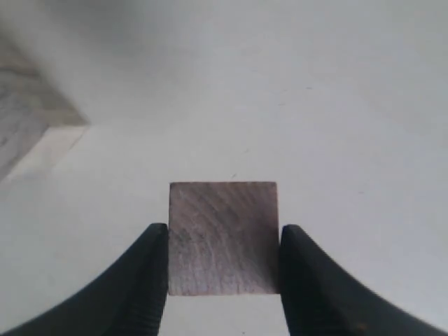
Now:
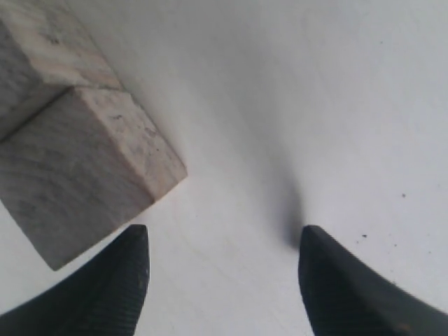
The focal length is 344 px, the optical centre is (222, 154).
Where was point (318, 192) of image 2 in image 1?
[210, 160]
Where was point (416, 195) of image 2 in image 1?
[258, 152]
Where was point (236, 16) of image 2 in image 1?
[149, 76]
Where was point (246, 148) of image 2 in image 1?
[167, 143]
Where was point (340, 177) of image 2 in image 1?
[219, 149]
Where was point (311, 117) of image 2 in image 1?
[197, 121]
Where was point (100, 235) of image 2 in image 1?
moved
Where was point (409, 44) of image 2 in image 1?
[236, 77]
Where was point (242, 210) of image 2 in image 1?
[172, 177]
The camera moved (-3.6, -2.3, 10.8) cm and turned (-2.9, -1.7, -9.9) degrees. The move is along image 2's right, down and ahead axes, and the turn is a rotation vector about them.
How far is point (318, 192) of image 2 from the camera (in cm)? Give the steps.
In image 1: (210, 160)
Lens distortion: small
Corrected for the turn = (210, 160) rotated by (2.9, 1.7, 9.9) degrees = (221, 141)
Shift in x = 221 − 318 = -97 px
Pixels from centre = 221 − 222 = -1 px
Depth = (focal length × move right − pixels from centre × move ahead) ÷ shift = (344 × (-3.6) − (-1) × 10.8) ÷ (-97) = (-1238.4 − (-10.8)) ÷ (-97) = -1227.6 ÷ (-97) = 12.7 cm
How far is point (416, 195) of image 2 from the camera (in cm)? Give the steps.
In image 1: (258, 152)
Lens distortion: small
Corrected for the turn = (258, 152) rotated by (2.9, 1.7, 9.9) degrees = (270, 142)
Shift in x = 270 − 416 = -146 px
Pixels from centre = 270 − 222 = 48 px
Depth = (focal length × move right − pixels from centre × move ahead) ÷ shift = (344 × (-3.6) − 48 × 10.8) ÷ (-146) = (-1238.4 − 518.4) ÷ (-146) = -1756.8 ÷ (-146) = 12.0 cm
